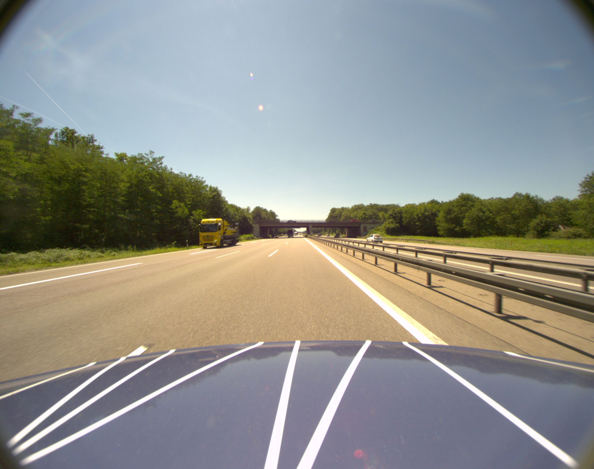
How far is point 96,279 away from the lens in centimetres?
871

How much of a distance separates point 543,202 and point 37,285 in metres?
82.9

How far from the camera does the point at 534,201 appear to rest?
5092 centimetres

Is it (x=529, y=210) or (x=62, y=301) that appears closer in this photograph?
(x=62, y=301)

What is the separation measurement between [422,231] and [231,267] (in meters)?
79.2

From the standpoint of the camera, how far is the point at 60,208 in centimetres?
2099

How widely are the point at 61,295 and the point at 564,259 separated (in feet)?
89.6

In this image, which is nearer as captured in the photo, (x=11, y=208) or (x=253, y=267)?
(x=253, y=267)

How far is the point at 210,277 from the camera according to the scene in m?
8.41

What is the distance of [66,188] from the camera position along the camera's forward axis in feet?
75.2

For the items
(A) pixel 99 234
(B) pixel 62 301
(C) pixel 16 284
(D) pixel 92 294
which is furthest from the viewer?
(A) pixel 99 234

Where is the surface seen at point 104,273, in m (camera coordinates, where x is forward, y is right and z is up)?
(10.23, -9.51, -1.79)

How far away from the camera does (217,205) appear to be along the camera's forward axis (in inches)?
1884

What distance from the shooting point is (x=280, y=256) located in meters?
15.6

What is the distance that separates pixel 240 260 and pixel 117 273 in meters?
6.12

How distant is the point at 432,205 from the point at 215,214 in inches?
3052

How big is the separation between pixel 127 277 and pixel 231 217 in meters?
49.8

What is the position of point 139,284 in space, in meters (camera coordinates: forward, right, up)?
(7.61, -5.78, -1.73)

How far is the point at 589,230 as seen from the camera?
3353 centimetres

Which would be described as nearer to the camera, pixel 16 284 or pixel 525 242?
pixel 16 284

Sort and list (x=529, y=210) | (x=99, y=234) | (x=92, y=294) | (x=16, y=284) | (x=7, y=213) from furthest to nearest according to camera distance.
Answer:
(x=529, y=210), (x=99, y=234), (x=7, y=213), (x=16, y=284), (x=92, y=294)

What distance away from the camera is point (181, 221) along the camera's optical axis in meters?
33.7

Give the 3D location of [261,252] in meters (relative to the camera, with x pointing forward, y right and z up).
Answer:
(19.25, -3.38, -1.43)
